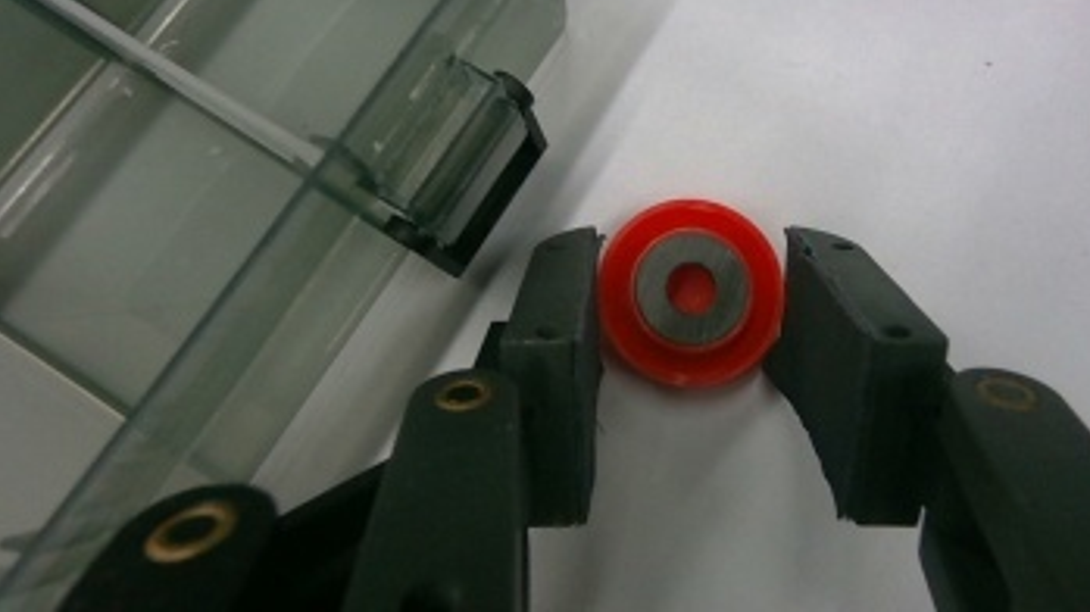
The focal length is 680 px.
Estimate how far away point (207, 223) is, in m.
0.113
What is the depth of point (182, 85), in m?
0.103
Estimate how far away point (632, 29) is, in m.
0.125
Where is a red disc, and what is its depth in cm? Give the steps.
Position in the image: (698, 229)
Edge pixels: (691, 201), (691, 385)
Apparent size = 385 - 201 = 184 px
True size ~ 2.5 cm
Distance = focal length * true size / apparent size = 680 * 2.5 / 184 = 9.2 cm
